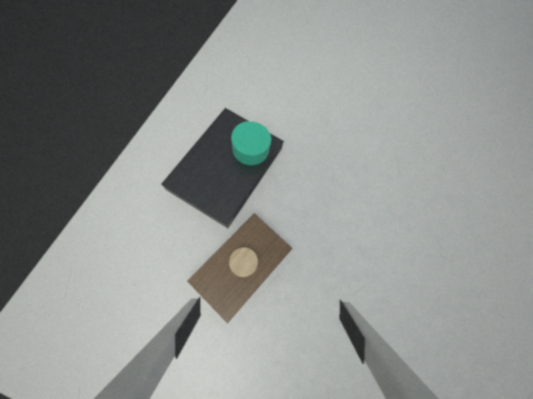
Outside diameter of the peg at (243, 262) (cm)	3.3
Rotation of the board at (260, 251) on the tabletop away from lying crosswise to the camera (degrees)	47
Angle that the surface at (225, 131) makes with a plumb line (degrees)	90
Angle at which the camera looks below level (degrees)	71
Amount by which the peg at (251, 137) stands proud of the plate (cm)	2.6
